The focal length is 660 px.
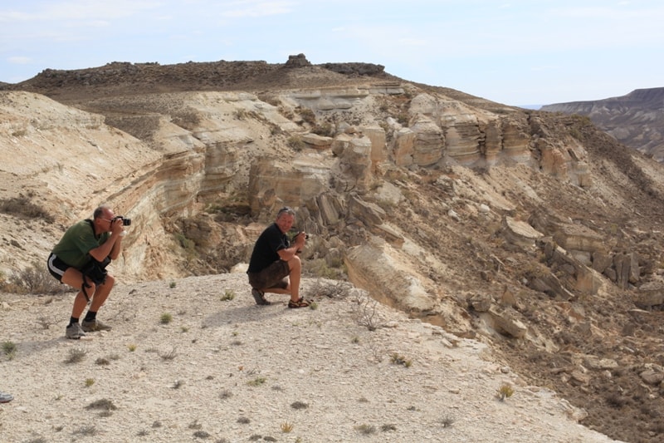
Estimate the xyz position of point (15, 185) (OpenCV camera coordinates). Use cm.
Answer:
(-536, -60, 1118)

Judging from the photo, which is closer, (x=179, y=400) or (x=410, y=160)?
(x=179, y=400)

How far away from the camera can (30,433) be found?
493 cm

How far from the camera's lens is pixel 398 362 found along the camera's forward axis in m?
6.57

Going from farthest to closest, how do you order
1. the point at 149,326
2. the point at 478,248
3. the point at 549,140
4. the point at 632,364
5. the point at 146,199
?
the point at 549,140
the point at 478,248
the point at 146,199
the point at 632,364
the point at 149,326

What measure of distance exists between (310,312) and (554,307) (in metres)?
9.21

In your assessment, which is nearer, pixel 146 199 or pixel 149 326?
pixel 149 326

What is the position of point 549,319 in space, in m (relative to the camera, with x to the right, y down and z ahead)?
(4.69, 2.11, 14.26)

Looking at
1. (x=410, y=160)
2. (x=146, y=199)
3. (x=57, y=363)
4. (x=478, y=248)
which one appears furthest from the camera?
(x=410, y=160)

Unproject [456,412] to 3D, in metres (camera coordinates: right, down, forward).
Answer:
(1.07, 1.65, 5.71)

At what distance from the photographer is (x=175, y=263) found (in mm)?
15164

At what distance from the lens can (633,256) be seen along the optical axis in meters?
19.2

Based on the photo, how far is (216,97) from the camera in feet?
78.5

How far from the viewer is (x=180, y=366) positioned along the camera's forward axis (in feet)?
20.7

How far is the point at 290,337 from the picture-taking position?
7.05 metres

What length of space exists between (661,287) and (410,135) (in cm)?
999

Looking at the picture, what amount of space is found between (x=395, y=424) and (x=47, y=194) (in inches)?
324

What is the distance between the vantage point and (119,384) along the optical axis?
230 inches

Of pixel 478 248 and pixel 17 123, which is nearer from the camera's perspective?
pixel 17 123

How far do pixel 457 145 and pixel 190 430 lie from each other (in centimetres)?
2184

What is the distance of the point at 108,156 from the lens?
14.5 m

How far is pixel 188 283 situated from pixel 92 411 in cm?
351

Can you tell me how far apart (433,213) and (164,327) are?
13.8 m
